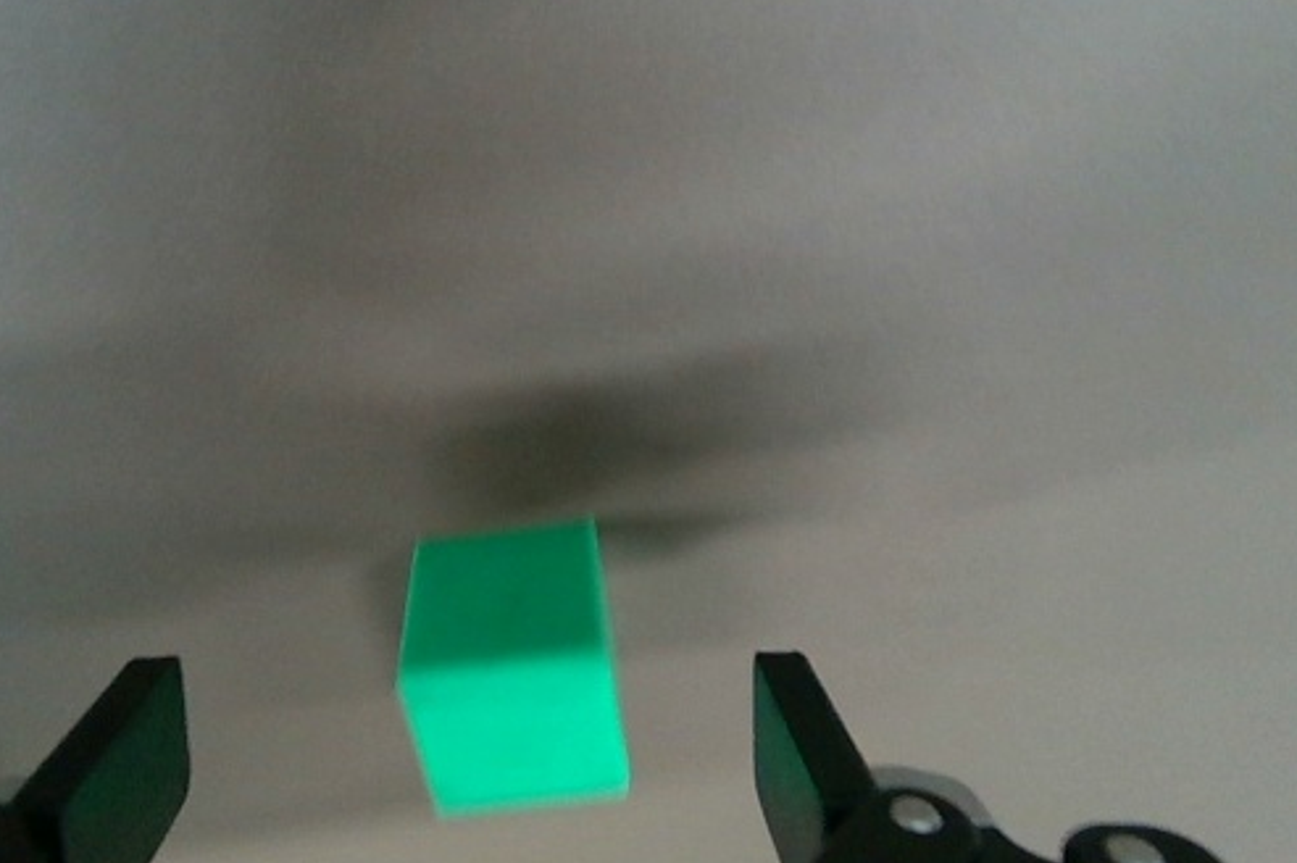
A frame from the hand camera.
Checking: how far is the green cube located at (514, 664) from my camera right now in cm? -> 17.3 centimetres.
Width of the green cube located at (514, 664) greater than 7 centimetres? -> No.
